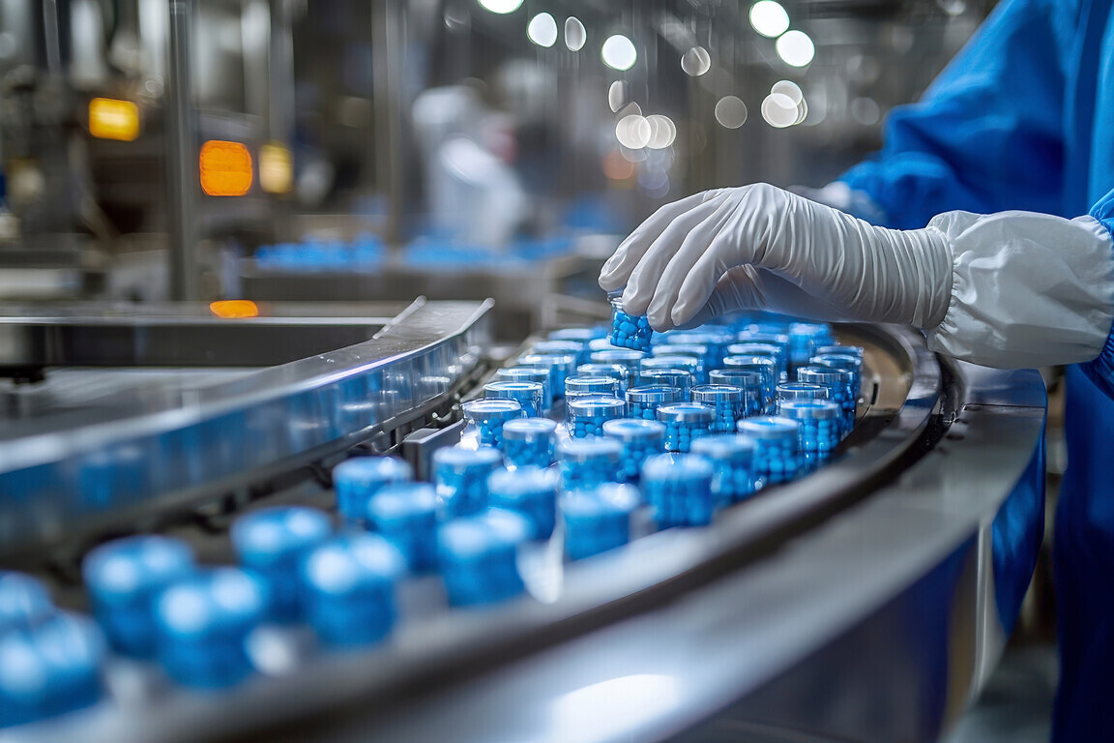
Operator: Estimate how far from the lens the vial with blue cap located at (132, 586) is. (in centimetres)
Robot: 41.6
